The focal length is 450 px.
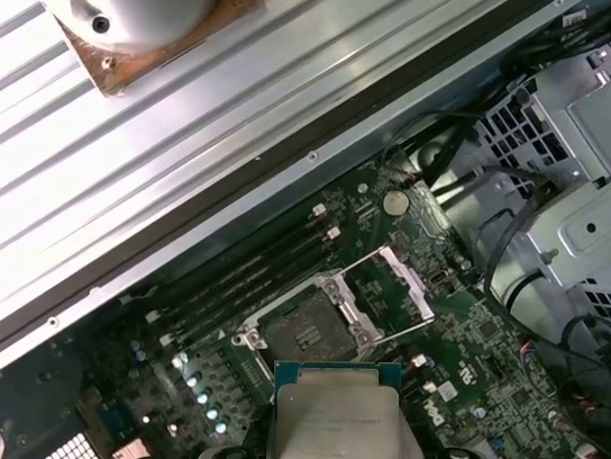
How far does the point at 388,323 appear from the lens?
1.131 feet

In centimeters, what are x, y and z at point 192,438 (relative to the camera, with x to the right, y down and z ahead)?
(-8.7, 16.0, 33.6)

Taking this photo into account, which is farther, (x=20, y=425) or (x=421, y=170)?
(x=421, y=170)

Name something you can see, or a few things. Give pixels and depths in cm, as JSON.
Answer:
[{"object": "green motherboard", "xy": [482, 365], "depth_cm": 34.2}, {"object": "cpu", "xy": [336, 426], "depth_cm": 15.0}]

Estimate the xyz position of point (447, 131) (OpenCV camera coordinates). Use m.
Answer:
(0.119, -0.082, 0.373)

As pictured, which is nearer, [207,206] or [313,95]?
[207,206]

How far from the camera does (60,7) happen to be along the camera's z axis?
33.8 centimetres

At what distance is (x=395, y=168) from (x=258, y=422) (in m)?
0.250

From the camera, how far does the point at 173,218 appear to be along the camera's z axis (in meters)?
0.199

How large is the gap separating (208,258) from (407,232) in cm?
15.6

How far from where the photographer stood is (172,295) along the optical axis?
0.344 metres

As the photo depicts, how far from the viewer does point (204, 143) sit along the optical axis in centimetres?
37.9

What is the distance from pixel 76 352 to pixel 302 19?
31.6cm

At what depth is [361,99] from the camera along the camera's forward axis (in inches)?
8.01

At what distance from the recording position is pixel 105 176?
0.377m

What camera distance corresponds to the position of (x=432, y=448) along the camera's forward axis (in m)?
0.116

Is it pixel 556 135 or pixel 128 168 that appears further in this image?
pixel 128 168

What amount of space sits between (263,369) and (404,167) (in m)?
0.192
